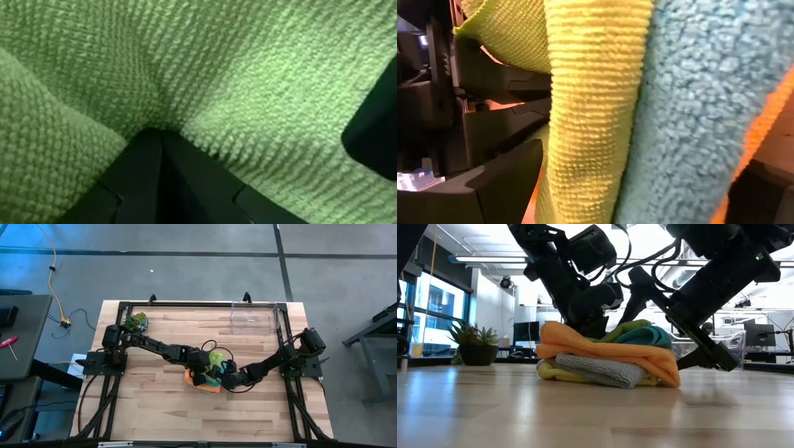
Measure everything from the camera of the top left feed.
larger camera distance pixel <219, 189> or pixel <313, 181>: Pixel <313, 181>
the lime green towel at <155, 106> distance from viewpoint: 12 cm
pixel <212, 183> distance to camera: 8 cm
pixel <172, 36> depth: 11 cm
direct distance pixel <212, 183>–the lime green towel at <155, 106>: 5 cm
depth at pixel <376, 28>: 11 cm
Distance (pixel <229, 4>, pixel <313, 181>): 5 cm
